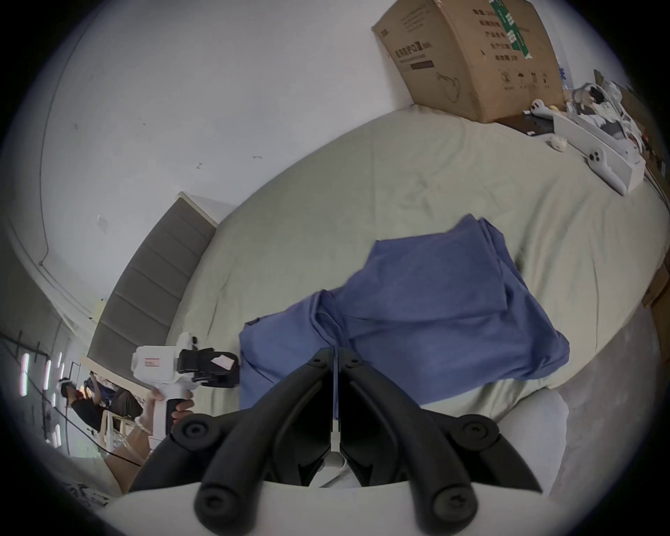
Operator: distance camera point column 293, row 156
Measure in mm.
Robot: 1006 mm.
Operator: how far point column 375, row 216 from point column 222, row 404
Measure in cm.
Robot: 48.2 cm.
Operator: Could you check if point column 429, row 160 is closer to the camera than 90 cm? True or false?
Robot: True.
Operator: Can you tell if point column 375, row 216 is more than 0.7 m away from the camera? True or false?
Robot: False.
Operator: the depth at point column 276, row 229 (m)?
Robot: 0.579 m.
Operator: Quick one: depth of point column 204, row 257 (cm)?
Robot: 95.8 cm.
